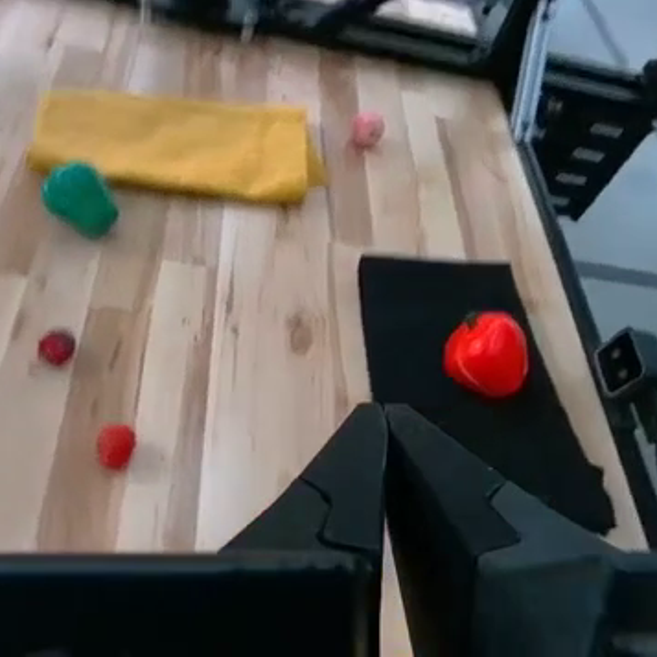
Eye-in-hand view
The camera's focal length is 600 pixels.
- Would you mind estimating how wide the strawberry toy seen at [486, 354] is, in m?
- approximately 0.062 metres
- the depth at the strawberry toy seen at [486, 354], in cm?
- approximately 42.5 centimetres
